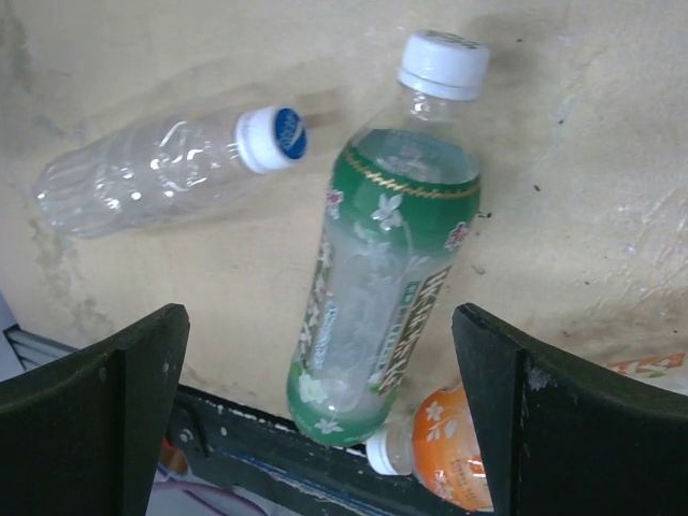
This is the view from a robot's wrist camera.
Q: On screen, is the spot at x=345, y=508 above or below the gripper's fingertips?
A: below
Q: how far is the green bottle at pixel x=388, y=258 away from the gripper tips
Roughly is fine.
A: 5 cm
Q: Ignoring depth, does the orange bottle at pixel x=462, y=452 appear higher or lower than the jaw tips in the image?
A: lower
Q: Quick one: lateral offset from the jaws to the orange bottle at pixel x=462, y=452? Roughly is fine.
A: right by 7 cm
